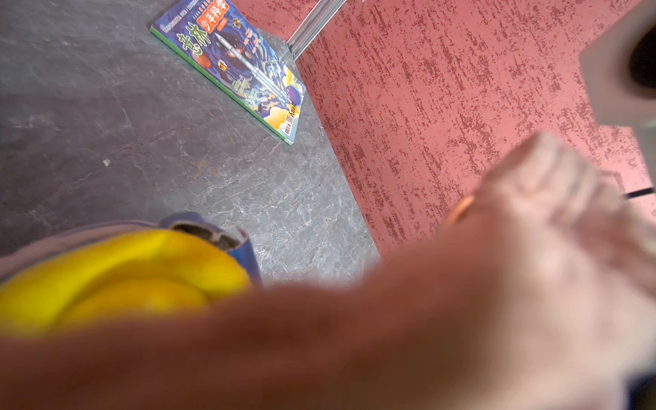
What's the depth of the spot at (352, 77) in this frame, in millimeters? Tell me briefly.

The distance from the camera to the spot at (352, 77) is 605mm.

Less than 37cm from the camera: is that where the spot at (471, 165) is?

no

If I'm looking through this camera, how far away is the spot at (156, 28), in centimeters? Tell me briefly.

Measured from the camera, the spot at (156, 28) is 32.8cm away.

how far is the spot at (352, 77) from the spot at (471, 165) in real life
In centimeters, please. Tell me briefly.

Measured in 3D, the distance from the spot at (471, 165) to the spot at (352, 77) is 35.4cm.

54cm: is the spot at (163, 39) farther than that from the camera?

no

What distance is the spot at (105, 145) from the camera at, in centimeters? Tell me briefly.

The spot at (105, 145) sits 24.7cm from the camera.

